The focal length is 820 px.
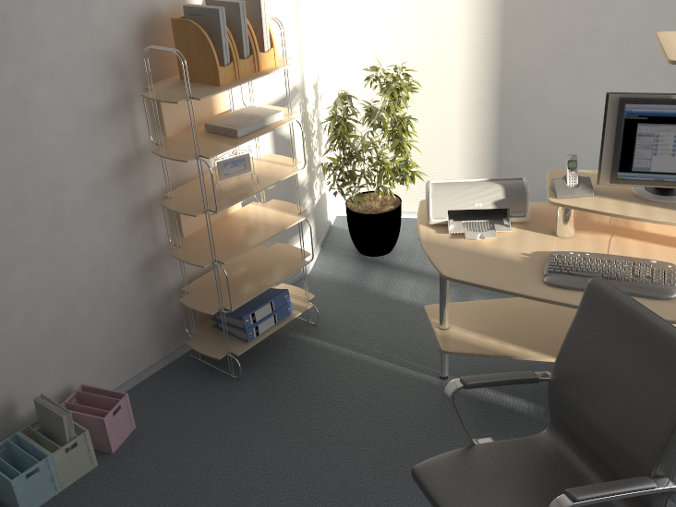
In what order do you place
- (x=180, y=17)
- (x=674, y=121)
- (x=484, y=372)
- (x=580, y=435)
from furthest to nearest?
(x=484, y=372)
(x=180, y=17)
(x=674, y=121)
(x=580, y=435)

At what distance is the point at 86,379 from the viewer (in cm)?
369

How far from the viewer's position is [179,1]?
3587 millimetres

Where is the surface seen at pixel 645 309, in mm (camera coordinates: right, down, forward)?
(859, 159, 2332)

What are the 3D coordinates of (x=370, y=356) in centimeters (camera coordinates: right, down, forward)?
(16, 51, 400)

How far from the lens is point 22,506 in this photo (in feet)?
10.3

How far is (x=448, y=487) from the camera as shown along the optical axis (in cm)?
245

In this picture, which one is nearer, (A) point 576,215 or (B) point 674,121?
(B) point 674,121

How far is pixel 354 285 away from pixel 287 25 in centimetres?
145

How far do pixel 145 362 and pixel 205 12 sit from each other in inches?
66.0

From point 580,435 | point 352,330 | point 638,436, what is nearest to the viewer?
point 638,436

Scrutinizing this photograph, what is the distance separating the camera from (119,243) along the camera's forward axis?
3649 mm

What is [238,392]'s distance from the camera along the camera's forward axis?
3805 millimetres

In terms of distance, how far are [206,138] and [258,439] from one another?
1333mm

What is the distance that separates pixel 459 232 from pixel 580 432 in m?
1.18

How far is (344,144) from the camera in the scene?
4.62m

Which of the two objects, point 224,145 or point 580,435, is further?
point 224,145

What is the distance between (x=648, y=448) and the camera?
2.24m

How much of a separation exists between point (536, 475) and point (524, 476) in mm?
45

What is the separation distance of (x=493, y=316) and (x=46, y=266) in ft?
6.47

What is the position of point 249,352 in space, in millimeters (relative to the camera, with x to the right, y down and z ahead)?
(-445, 498, 4098)

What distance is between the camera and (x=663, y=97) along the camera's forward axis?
3.14 meters
